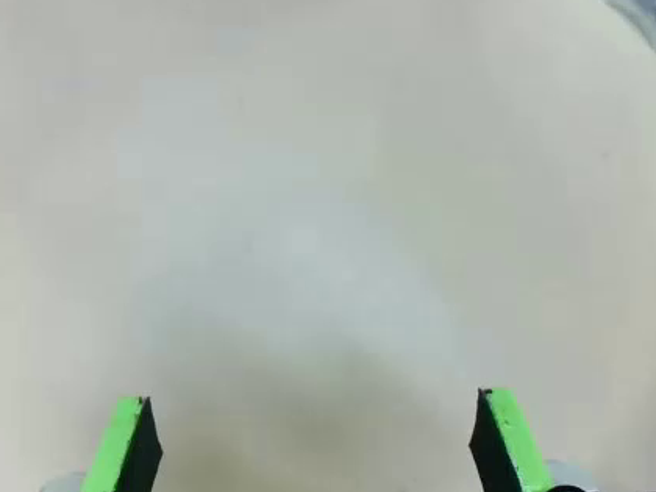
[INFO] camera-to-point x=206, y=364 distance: 9.4 inches
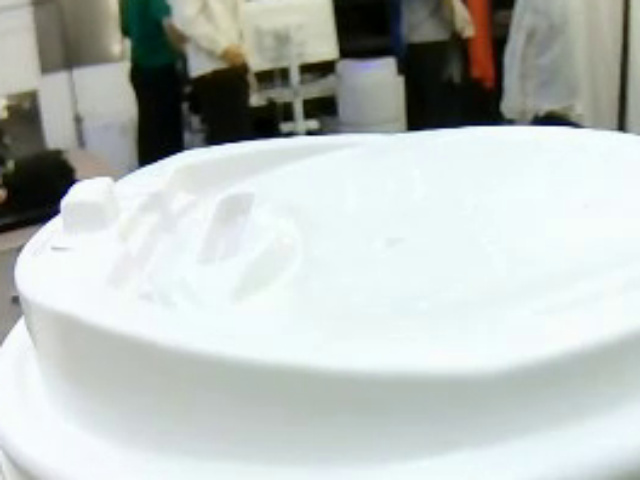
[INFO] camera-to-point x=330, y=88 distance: 215.3 inches
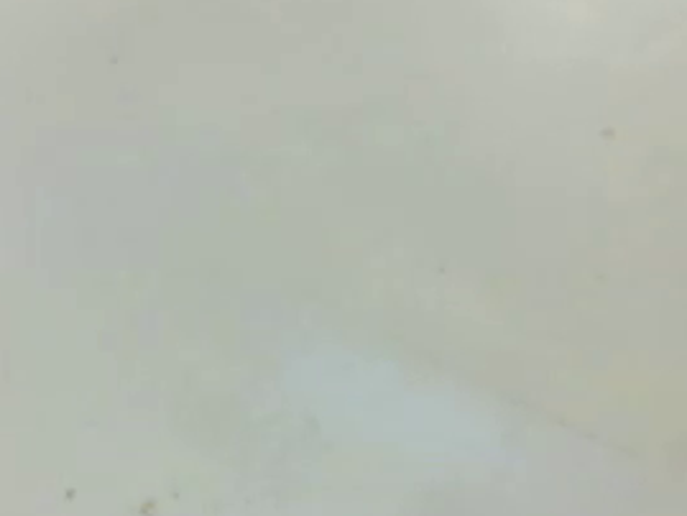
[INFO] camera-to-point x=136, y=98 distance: 14.4 inches
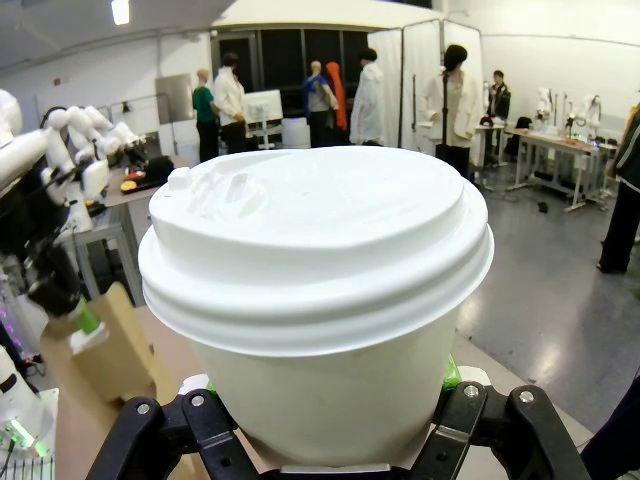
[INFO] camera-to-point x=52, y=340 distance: 11.9 inches
